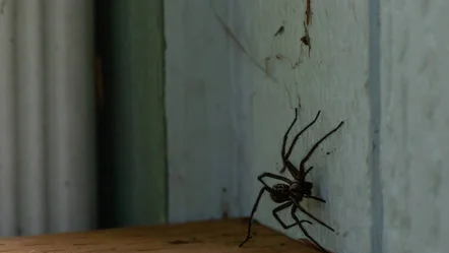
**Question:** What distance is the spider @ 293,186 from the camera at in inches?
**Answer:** The camera is separated from the spider @ 293,186 by 16.7 inches.

